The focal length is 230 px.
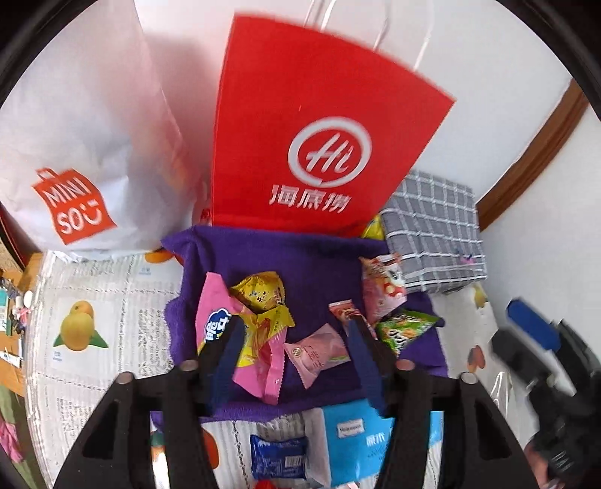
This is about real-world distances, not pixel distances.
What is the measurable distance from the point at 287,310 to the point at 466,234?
45.3cm

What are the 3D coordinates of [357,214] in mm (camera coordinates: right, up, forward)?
(82, 62, 298)

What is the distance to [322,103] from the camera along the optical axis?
15.9 cm

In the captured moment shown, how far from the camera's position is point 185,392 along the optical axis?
0.204 ft

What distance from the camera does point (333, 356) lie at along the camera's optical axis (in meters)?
0.238

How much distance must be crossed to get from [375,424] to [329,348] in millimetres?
99

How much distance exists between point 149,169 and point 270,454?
0.940ft

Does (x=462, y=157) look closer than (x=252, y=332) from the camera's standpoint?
No

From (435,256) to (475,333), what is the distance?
20.3 centimetres

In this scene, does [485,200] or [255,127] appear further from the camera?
[485,200]

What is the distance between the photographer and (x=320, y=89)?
148mm

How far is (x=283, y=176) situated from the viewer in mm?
226

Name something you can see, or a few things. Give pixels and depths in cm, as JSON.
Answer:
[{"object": "red paper bag", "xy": [319, 132], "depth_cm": 18.4}, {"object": "small blue packet", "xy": [280, 457], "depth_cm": 16.4}, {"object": "pink pack", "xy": [212, 301], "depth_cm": 19.8}, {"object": "pale pink pastry", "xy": [319, 354], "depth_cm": 23.2}, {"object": "green packet", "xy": [406, 331], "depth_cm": 25.2}, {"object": "yellow candy", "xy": [261, 290], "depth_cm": 22.1}]

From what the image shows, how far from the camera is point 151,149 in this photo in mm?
154

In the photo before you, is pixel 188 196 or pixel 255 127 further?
pixel 188 196

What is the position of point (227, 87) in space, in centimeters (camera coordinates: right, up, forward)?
(-5.3, 13.2, 13.3)

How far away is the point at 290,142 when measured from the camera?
0.190 metres

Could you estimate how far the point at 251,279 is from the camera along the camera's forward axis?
8.29 inches
